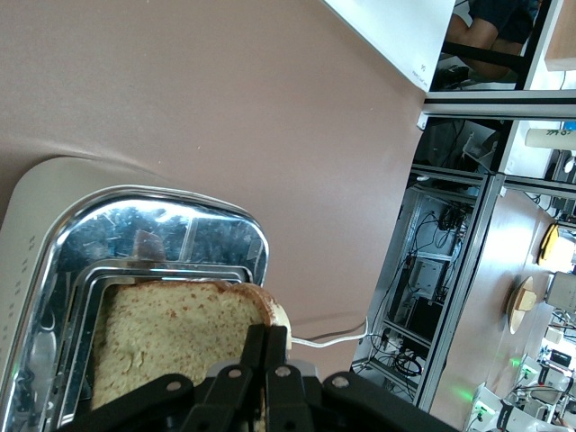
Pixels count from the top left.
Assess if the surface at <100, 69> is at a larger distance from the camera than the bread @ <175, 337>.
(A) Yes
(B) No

A

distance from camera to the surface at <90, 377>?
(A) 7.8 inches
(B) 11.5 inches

A

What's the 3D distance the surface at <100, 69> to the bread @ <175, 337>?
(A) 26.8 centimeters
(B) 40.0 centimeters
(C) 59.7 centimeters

A

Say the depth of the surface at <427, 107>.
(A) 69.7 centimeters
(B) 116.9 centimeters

A

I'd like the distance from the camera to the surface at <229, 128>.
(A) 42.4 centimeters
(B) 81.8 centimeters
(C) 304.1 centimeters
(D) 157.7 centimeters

A

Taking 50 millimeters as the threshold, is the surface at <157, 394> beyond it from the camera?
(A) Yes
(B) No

A

